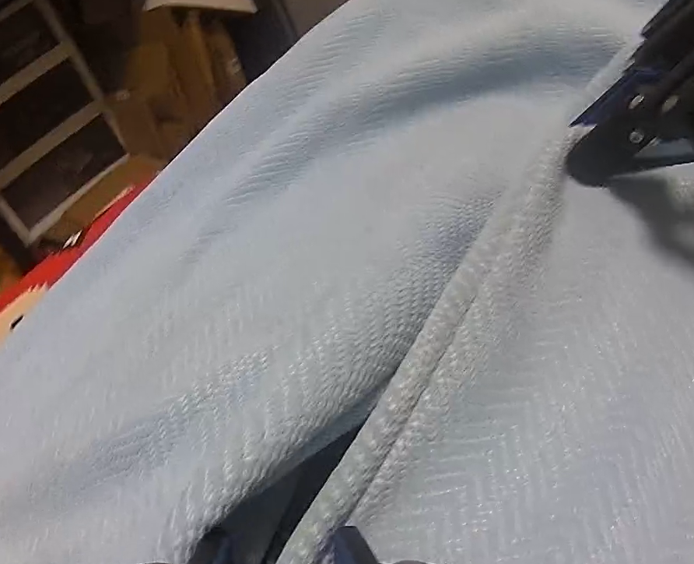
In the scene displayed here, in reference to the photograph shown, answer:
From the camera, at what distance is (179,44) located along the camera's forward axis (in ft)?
4.693

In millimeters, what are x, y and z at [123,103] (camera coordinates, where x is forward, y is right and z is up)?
(1554, -629, 548)

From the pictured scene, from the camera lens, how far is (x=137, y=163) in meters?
1.597

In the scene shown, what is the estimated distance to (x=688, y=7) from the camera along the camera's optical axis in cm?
15.3

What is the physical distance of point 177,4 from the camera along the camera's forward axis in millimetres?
1348

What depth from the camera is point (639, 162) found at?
201 mm

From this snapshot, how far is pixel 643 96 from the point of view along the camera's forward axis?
0.181 metres

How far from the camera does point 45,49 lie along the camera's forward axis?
4.699 ft

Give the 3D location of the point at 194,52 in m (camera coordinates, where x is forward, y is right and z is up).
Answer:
(1.442, -0.385, 0.637)

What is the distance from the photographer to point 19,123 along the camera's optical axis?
1.448m
